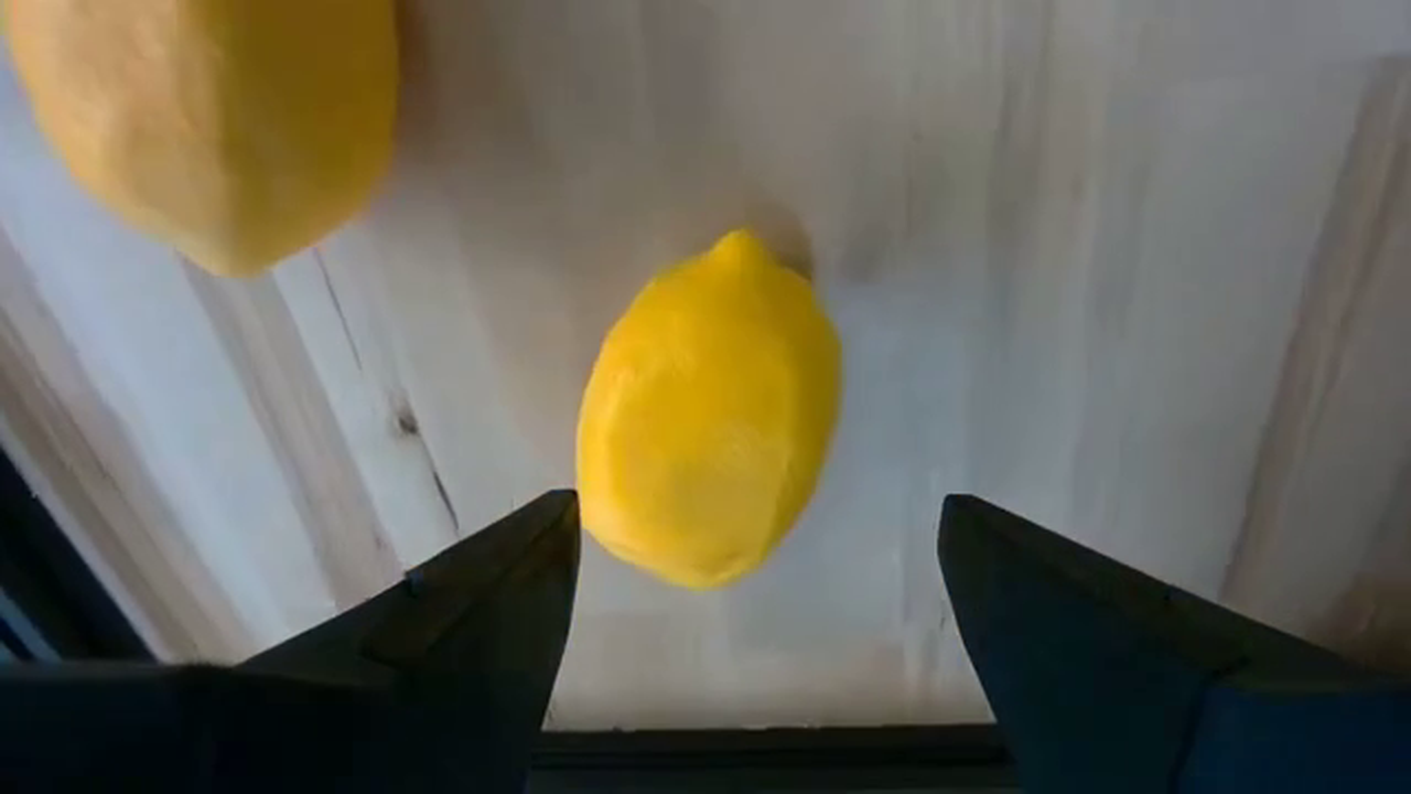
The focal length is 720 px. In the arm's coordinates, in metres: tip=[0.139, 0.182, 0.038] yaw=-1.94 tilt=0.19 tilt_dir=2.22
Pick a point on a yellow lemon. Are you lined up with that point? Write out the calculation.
Yellow lemon: at (711, 413)
Spot straight below the gripper: (778, 490)
Offset right in the picture ≈ -0.012 m
Offset up in the picture ≈ 0.014 m
Picture right, in the arm's axes = (cos(yaw), sin(yaw)) = (cos(-1.94), sin(-1.94)) = (-0.361, -0.933)
Picture up, in the arm's axes = (-sin(yaw), cos(yaw)) = (0.933, -0.361)
Move = offset right × picture right + offset up × picture up = -0.012 × (-0.361, -0.933) + 0.014 × (0.933, -0.361) = (0.017, 0.006) m
Goal = tip + move = (0.139, 0.182) + (0.017, 0.006) = (0.156, 0.188) m
Length of the move = √(0.017² + 0.006²) = 0.018 m
Lined up (within 0.02 m)? 0.018 < 0.02, so yes
